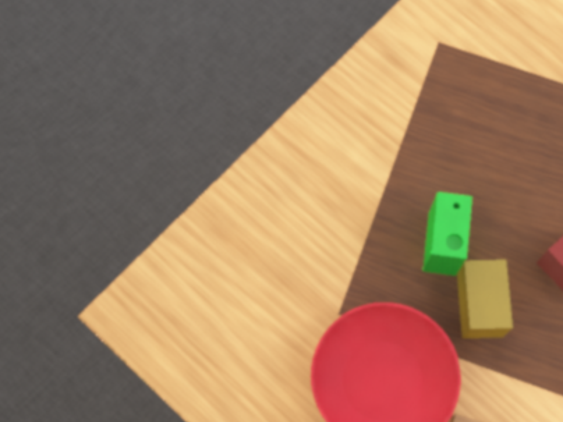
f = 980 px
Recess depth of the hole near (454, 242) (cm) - 0.6 cm
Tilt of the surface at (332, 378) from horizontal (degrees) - 27 deg
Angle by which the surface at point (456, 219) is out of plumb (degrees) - 90 deg
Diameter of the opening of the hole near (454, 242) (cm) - 1.9 cm
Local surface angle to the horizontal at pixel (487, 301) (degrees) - 0 deg
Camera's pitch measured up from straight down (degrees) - 19 deg
